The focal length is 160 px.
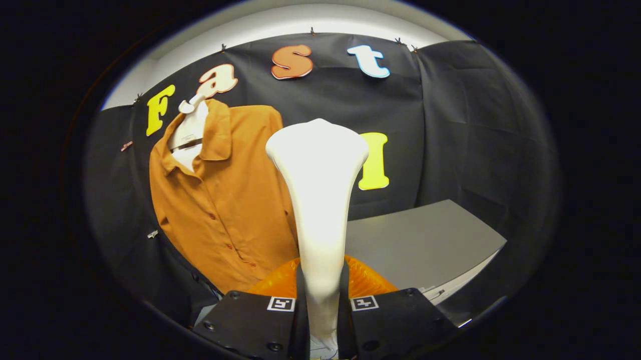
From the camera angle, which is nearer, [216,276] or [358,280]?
[358,280]

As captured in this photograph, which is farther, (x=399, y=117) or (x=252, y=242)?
(x=399, y=117)

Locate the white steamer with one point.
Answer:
(318,200)

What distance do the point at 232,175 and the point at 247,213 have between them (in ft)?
0.314

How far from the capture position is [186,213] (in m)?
0.291

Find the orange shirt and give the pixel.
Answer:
(225, 200)

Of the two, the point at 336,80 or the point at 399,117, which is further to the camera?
the point at 399,117

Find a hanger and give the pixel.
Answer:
(188,128)

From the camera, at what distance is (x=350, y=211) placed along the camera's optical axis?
85.6cm

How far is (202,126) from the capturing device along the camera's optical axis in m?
0.264

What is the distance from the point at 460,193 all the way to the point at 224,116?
3.615 feet

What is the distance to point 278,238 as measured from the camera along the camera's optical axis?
326 millimetres

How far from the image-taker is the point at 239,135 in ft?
0.890

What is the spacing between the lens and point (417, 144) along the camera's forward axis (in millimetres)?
767

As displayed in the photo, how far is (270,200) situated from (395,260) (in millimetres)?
297

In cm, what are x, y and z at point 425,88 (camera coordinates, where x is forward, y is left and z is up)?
(62.1, -56.9, 63.7)

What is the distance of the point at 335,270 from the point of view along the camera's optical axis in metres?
0.106

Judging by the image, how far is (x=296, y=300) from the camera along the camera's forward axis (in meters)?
0.066

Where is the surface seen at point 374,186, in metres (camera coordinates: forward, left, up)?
(0.814, -0.253, 0.000)

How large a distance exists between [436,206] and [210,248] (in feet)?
2.292
